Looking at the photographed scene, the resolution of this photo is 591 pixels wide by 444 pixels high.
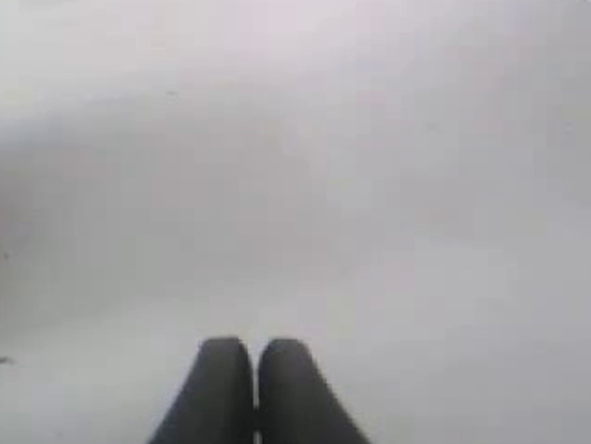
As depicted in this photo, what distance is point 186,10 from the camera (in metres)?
0.562

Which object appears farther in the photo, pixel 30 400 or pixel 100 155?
pixel 100 155

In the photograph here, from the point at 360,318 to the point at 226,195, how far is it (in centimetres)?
10.1

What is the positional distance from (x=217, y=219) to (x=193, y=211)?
13 mm

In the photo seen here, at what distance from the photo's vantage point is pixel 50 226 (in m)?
0.415

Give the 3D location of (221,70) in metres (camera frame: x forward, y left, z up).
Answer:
(0.502, 0.042, 0.085)

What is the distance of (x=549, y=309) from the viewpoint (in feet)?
1.136

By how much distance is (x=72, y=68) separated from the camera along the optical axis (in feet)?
1.718

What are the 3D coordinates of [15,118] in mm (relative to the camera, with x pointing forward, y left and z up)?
(489, 154, 57)

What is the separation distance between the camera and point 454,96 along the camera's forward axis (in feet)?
1.506

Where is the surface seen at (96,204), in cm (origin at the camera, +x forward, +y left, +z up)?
(42.4, 9.4, 0.8)

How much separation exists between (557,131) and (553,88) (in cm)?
3.6

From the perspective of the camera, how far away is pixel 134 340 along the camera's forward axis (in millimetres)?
356

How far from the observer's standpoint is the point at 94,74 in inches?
20.28

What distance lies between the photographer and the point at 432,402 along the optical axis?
1.046 feet

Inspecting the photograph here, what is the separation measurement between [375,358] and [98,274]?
0.419 feet

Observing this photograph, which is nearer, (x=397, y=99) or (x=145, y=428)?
(x=145, y=428)

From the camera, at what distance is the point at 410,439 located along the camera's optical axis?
12.13 inches

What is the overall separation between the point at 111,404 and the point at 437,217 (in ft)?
0.514

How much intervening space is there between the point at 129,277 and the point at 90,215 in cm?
5.0

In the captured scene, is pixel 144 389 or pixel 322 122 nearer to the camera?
pixel 144 389

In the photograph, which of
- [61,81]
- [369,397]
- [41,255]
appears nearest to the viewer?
[369,397]

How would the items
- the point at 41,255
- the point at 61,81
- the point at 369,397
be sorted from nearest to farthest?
the point at 369,397 < the point at 41,255 < the point at 61,81
